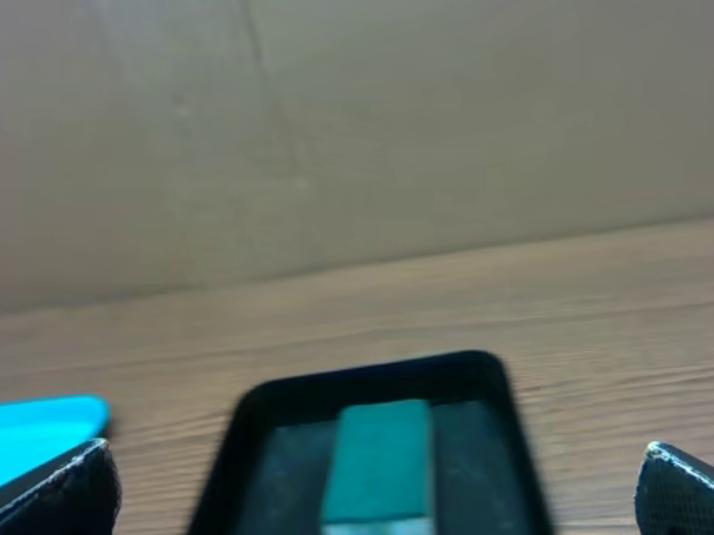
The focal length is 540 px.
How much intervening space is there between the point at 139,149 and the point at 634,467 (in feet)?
1.873

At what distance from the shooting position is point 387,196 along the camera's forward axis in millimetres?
608

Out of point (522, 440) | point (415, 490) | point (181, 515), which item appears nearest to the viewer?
point (415, 490)

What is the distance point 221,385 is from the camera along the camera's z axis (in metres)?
0.482

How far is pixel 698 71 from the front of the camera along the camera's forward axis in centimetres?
50.8

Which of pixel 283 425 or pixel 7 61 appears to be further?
pixel 7 61

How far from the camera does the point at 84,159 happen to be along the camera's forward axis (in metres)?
0.637

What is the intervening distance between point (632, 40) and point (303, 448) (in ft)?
1.546

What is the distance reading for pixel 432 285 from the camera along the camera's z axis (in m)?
0.569

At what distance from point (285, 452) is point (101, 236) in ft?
1.438

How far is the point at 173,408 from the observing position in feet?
1.531

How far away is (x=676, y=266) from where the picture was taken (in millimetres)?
492

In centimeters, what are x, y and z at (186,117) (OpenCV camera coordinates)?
(-18.5, -16.3, 59.6)

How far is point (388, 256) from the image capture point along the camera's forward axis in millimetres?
643

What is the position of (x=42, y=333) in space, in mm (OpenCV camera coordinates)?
(-387, 82, 677)

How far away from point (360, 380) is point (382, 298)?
0.624ft

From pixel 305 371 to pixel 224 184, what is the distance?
0.864ft

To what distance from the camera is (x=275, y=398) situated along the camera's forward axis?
0.393 metres

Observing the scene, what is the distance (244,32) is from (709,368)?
50.4 centimetres

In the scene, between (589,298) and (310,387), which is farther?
(589,298)

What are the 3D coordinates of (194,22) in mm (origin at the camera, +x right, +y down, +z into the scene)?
(-162, -246, 549)

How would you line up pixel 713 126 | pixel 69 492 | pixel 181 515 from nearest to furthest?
pixel 69 492
pixel 181 515
pixel 713 126

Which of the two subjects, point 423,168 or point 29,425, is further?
point 423,168
